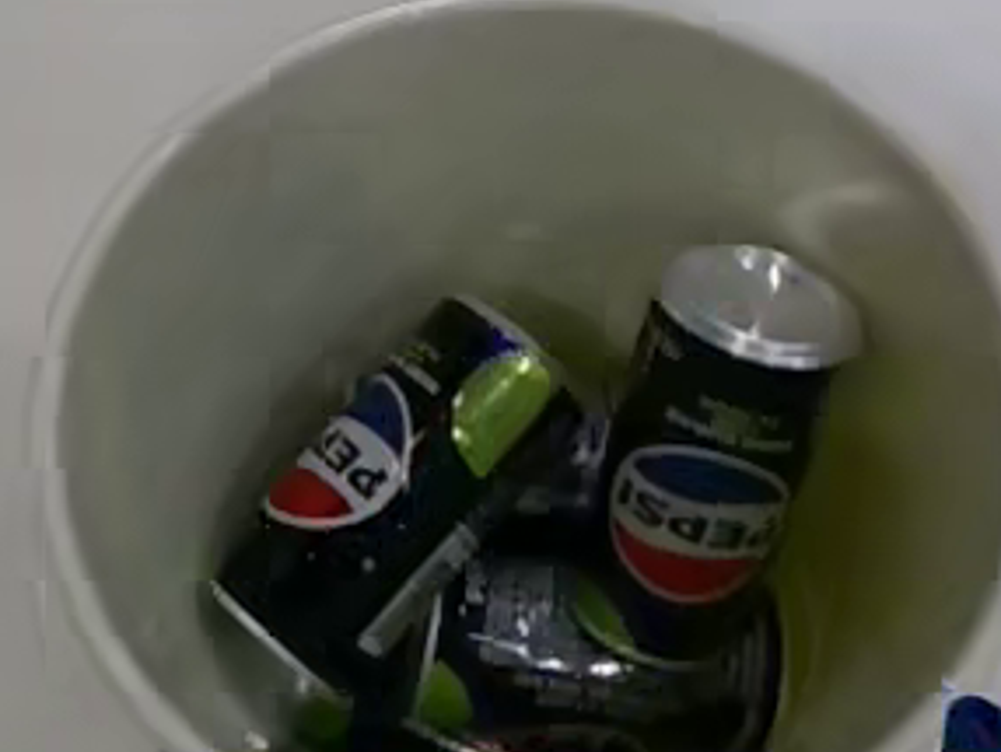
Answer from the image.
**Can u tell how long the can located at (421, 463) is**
That's around 4.1 in.

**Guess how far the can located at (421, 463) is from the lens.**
13.9 in.

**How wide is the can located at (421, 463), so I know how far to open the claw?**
Something like 2.0 in.

